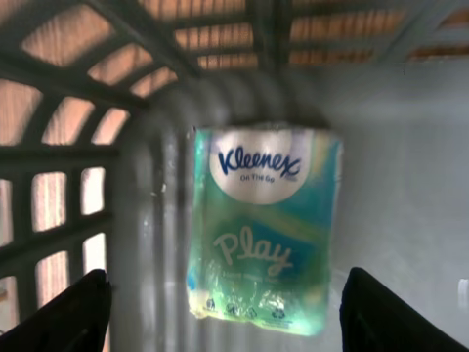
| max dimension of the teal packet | 7 cm |
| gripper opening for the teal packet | 5 cm |
